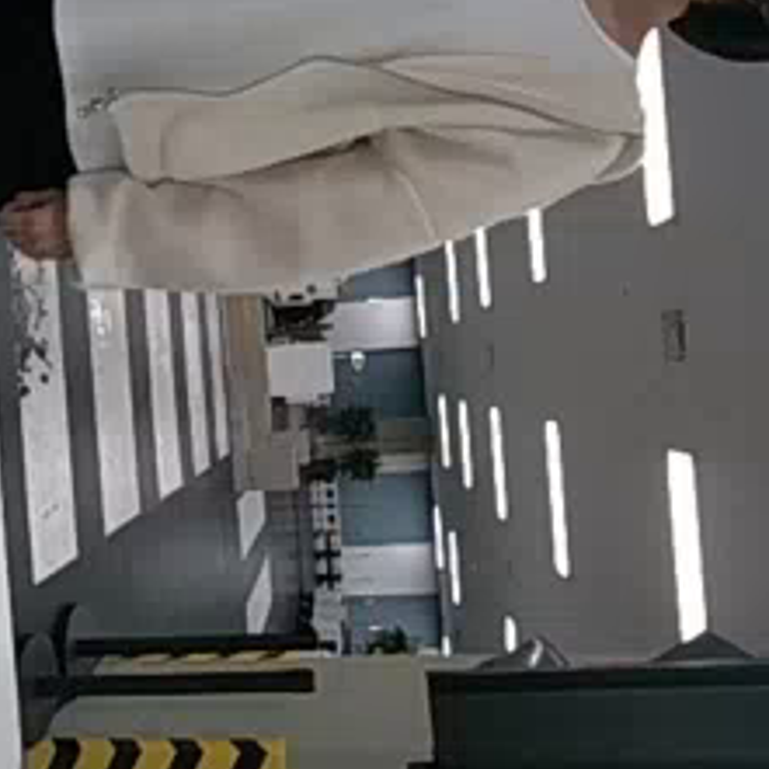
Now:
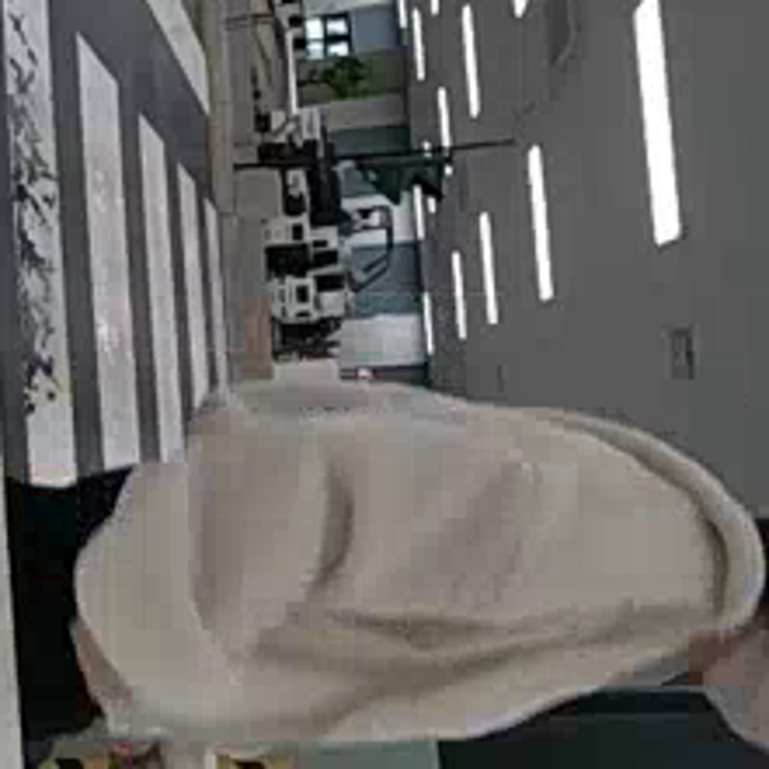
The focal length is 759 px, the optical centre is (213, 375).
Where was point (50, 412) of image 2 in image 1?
[44, 396]
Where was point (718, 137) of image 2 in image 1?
[712, 120]
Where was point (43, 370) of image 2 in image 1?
[36, 353]
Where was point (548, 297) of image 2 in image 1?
[540, 281]
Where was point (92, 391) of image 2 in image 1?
[85, 375]
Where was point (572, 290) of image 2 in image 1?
[565, 274]
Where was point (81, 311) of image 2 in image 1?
[74, 295]
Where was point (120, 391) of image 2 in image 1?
[113, 375]
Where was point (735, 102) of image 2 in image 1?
[730, 84]
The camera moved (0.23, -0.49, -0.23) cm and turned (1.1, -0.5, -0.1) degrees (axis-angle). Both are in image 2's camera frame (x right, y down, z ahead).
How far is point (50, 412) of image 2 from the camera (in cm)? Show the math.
Match in image 1: (44, 396)
Lens distortion: small
Corrected for the turn = (44, 396) rotated by (-1.1, 0.5, 0.1) degrees = (51, 410)
Parallax in y = 410 - 412 = -2 px, too small to triangulate
Depth by eye: about 267.4 cm
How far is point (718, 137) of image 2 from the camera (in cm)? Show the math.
Match in image 1: (712, 120)
Lens distortion: small
Corrected for the turn = (712, 120) rotated by (-1.1, 0.5, 0.1) degrees = (719, 136)
Parallax in x = 719 - 718 = 1 px, too small to triangulate
Depth by eye: about 324.3 cm
